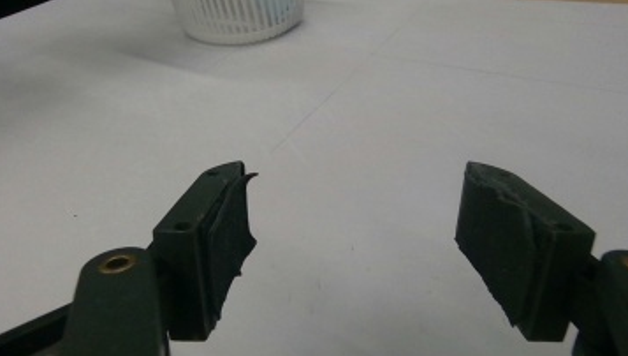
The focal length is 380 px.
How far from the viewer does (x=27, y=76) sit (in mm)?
357

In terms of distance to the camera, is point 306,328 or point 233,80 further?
point 233,80

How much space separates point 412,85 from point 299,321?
0.182 meters

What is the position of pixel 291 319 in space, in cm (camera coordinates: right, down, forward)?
(-0.9, 5.6, 15.0)

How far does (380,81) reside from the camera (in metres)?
0.271

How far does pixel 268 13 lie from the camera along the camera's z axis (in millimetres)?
328

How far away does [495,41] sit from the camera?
29.5 cm

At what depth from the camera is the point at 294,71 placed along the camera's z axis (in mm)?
299

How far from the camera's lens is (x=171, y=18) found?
42.6 cm

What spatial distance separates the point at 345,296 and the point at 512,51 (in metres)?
0.233

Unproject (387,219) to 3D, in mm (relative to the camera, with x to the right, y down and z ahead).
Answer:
(35, 20, 181)

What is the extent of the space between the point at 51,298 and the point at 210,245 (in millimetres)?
145

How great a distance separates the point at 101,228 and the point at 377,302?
0.146 metres

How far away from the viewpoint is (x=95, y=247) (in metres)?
0.191

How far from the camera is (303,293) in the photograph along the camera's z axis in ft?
0.517

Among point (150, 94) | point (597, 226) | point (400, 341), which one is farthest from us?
point (150, 94)

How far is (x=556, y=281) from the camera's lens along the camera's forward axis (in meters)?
0.072

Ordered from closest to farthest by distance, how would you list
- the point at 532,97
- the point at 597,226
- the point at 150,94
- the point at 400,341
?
the point at 400,341 → the point at 597,226 → the point at 532,97 → the point at 150,94

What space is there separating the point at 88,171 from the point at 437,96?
0.226 metres

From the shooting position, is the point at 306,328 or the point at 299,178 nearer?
the point at 306,328

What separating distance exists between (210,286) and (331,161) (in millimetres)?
149

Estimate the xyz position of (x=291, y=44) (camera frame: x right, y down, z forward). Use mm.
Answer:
(-20, -116, 336)
